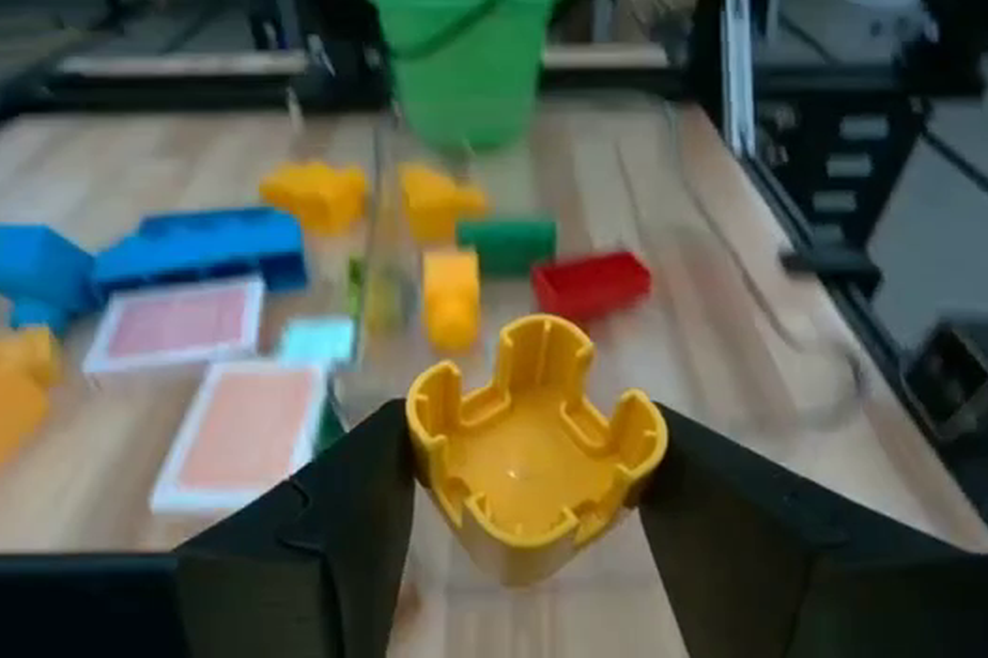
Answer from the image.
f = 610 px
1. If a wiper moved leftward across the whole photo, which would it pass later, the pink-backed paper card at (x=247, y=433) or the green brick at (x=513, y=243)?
the pink-backed paper card
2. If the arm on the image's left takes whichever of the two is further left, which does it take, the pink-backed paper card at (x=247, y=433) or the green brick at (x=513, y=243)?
the pink-backed paper card
